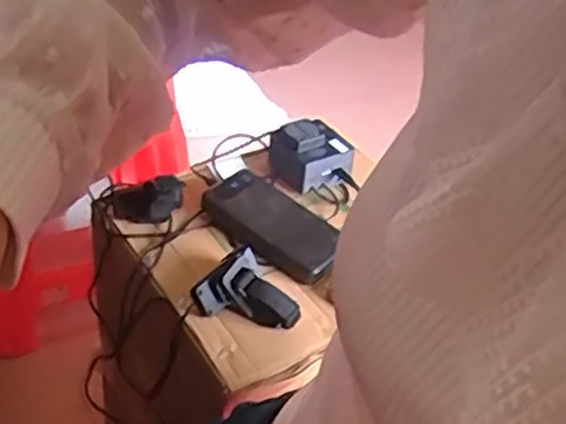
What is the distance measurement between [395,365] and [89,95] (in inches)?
5.84

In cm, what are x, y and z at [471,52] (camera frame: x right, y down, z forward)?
(5.5, -4.7, 21.2)

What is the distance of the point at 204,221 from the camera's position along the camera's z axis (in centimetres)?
77.7

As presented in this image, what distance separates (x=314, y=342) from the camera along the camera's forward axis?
0.66 m

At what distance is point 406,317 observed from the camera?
0.24 metres

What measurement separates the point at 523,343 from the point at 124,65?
0.19m

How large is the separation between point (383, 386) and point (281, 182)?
23.48 inches

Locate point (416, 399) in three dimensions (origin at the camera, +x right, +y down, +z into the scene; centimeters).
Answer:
(4.4, 6.2, 23.6)

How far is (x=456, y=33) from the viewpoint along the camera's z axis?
0.733ft

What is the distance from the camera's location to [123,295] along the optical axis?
0.71 m

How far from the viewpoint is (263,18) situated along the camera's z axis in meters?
0.32

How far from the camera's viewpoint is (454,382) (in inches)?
8.83

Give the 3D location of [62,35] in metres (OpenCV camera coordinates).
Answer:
(-0.081, -0.065, 0.265)

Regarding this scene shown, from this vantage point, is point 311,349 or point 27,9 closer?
point 27,9

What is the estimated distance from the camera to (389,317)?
249mm

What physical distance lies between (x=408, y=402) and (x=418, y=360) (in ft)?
0.05

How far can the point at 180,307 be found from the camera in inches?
26.67

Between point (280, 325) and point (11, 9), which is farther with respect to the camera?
point (280, 325)

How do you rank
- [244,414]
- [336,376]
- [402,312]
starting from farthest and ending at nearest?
[244,414] > [336,376] > [402,312]

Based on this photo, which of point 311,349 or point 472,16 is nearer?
point 472,16

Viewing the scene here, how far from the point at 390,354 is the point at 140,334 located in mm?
493

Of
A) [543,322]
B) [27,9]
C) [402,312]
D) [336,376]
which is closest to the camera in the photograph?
[543,322]
